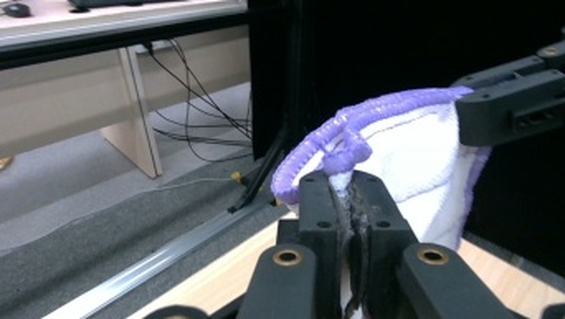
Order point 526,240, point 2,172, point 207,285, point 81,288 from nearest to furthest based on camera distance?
point 207,285 < point 526,240 < point 81,288 < point 2,172

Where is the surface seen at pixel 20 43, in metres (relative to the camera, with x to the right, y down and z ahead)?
(-0.562, -0.248, 0.822)

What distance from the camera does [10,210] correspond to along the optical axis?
152.6 centimetres

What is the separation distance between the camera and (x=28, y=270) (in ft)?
4.164

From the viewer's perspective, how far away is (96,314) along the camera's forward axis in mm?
1123

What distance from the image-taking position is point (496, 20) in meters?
0.876

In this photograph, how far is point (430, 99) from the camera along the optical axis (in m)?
0.139

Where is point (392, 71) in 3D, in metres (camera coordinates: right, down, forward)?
(0.362, -0.288, 1.167)

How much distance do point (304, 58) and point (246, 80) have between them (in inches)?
24.42

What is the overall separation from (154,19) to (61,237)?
901 millimetres

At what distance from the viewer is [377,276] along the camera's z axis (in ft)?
0.244

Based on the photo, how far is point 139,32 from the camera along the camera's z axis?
97.7cm

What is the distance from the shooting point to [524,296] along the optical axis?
453mm

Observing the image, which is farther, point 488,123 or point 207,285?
point 207,285

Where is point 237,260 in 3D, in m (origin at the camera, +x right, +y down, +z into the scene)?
(-0.064, 0.145, 0.514)

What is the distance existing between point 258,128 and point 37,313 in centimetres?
97.5

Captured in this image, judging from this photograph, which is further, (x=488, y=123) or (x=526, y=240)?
(x=526, y=240)

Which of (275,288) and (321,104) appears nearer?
(275,288)

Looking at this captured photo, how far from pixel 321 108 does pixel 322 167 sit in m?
1.407

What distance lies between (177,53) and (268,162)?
59.8 centimetres

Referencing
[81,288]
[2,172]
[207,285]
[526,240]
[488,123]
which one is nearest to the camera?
[488,123]

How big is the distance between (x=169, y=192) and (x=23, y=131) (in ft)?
1.856

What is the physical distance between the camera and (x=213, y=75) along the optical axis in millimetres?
1738
